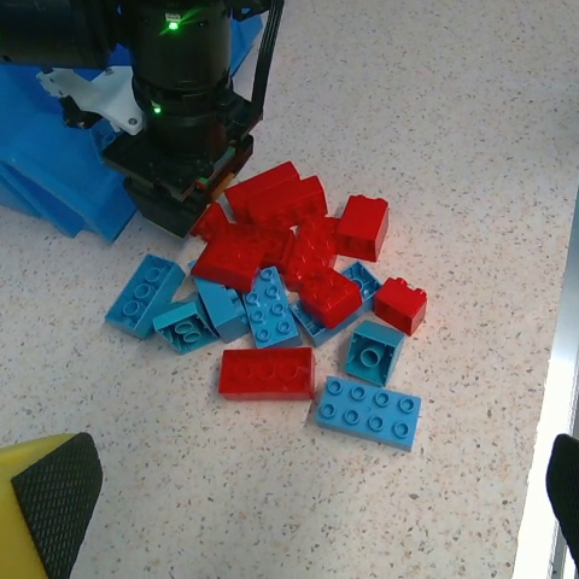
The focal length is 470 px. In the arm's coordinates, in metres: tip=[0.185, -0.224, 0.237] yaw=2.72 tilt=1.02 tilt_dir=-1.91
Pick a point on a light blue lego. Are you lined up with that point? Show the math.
Light blue lego: at (379, 415)
Going straight down, the gripper lands at: (373, 535)
Gap right in the image ~ 0.007 m
Gap up in the image ~ 0.067 m
Image right, in the arm's axes = (cos(yaw), sin(yaw)) = (cos(2.72), sin(2.72)) = (-0.912, 0.409)
Image up, in the arm's axes = (-sin(yaw), cos(yaw)) = (-0.409, -0.912)
Move = gap right * image right + gap up * image up = 0.007 * (-0.912, 0.409) + 0.067 * (-0.409, -0.912) = (-0.034, -0.058) m
Target = tip + move = (0.185, -0.224) + (-0.034, -0.058) = (0.151, -0.282) m
Distance to move = sqrt((-0.034)**2 + (-0.058)**2) = 0.067 m
Lined up (within 0.02 m)? 0.067 >= 0.02, so no
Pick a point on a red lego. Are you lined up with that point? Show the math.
Red lego: at (274, 373)
Going straight down, the gripper lands at: (373, 535)
Gap right in the image ~ -0.061 m
Gap up in the image ~ 0.097 m
Image right, in the arm's axes = (cos(yaw), sin(yaw)) = (cos(2.72), sin(2.72)) = (-0.912, 0.409)
Image up, in the arm's axes = (-sin(yaw), cos(yaw)) = (-0.409, -0.912)
Move = gap right * image right + gap up * image up = -0.061 * (-0.912, 0.409) + 0.097 * (-0.409, -0.912) = (0.016, -0.113) m
Target = tip + move = (0.185, -0.224) + (0.016, -0.113) = (0.201, -0.337) m
Distance to move = sqrt(0.016**2 + (-0.113)**2) = 0.114 m
Lined up (within 0.02 m)? 0.114 >= 0.02, so no
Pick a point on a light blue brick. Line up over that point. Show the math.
Light blue brick: at (376, 344)
Going straight down, the gripper lands at: (373, 535)
Gap right in the image ~ 0.008 m
Gap up in the image ~ 0.116 m
Image right, in the arm's axes = (cos(yaw), sin(yaw)) = (cos(2.72), sin(2.72)) = (-0.912, 0.409)
Image up, in the arm's axes = (-sin(yaw), cos(yaw)) = (-0.409, -0.912)
Move = gap right * image right + gap up * image up = 0.008 * (-0.912, 0.409) + 0.116 * (-0.409, -0.912) = (-0.055, -0.103) m
Target = tip + move = (0.185, -0.224) + (-0.055, -0.103) = (0.130, -0.327) m
Distance to move = sqrt((-0.055)**2 + (-0.103)**2) = 0.117 m
Lined up before moving (within 0.02 m)? 0.117 >= 0.02, so no
